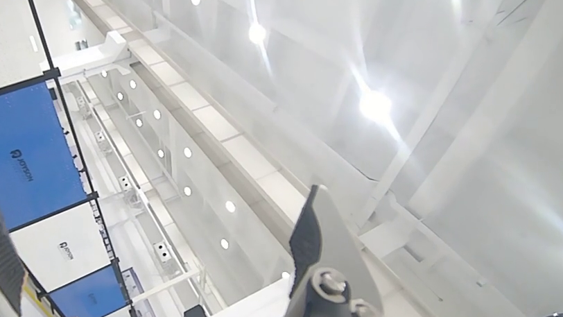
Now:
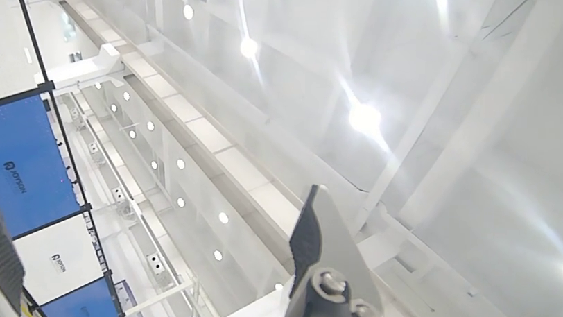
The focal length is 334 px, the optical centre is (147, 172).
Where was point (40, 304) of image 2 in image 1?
[48, 290]
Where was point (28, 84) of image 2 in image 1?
[33, 71]
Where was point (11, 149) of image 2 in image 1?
[18, 137]
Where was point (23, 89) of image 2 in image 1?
[29, 77]
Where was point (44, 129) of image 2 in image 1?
[50, 117]
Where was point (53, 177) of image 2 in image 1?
[60, 165]
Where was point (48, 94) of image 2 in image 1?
[54, 82]
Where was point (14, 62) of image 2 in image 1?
[20, 50]
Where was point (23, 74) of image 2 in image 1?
[28, 62]
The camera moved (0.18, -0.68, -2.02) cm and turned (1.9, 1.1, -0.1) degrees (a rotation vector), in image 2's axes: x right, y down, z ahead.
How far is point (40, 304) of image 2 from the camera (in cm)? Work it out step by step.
Same point in image 1: (48, 290)
Lens distortion: small
With the camera's turn undone = (48, 290) rotated by (-1.9, -1.1, 0.1) degrees = (39, 303)
Parallax in x = 39 - 40 = -1 px, too small to triangulate
Estimated depth ~ 434.0 cm
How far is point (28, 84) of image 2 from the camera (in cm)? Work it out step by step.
Same point in image 1: (33, 71)
Lens distortion: small
With the camera's turn undone = (33, 71) rotated by (-1.9, -1.1, 0.1) degrees = (27, 82)
Parallax in y = 82 - 84 = -2 px, too small to triangulate
Estimated depth ~ 247.9 cm
